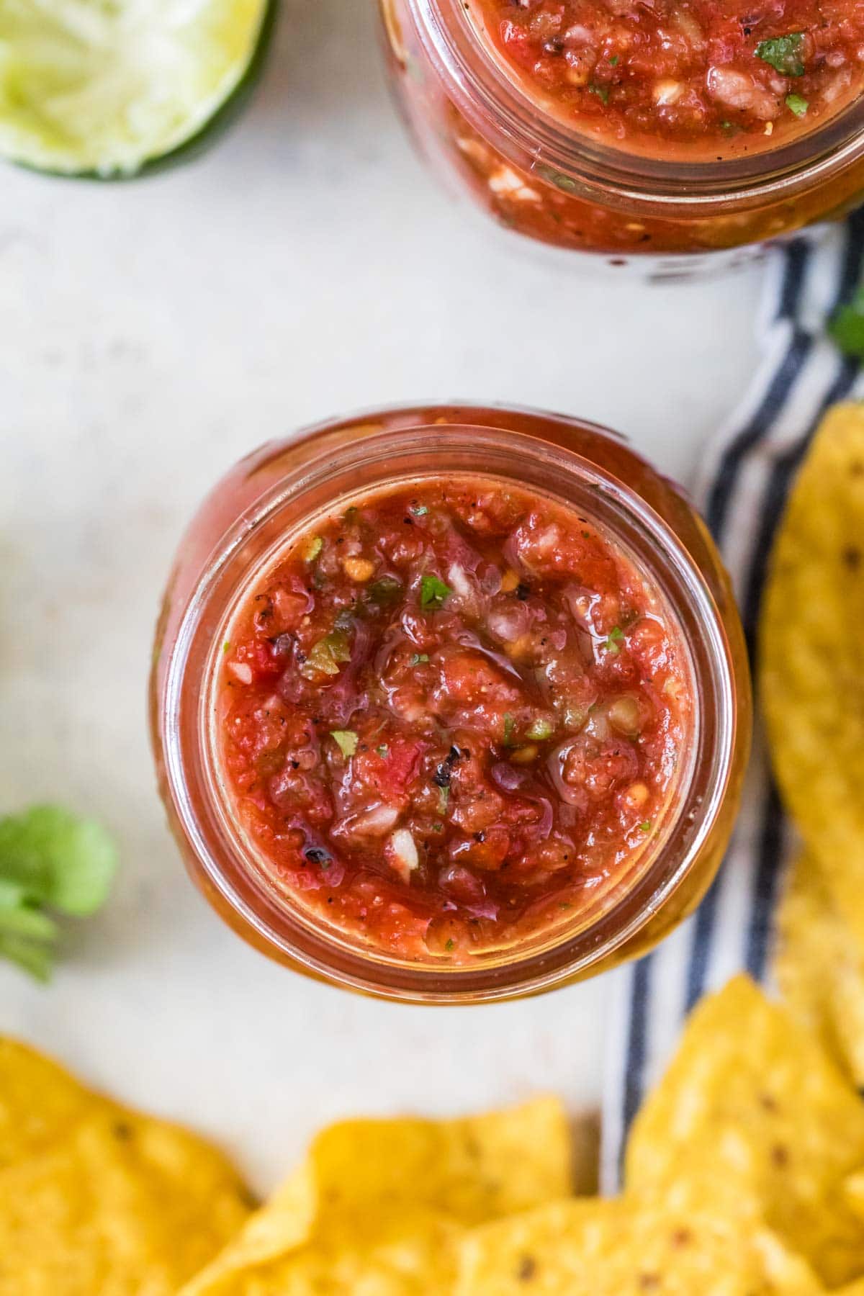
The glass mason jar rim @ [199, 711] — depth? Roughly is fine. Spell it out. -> two hundred sixty-three millimetres
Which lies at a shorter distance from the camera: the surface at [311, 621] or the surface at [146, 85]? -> the surface at [311, 621]
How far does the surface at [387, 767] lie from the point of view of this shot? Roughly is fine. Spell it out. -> two hundred fifty-four millimetres
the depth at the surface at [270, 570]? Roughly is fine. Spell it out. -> two hundred fifty-nine millimetres
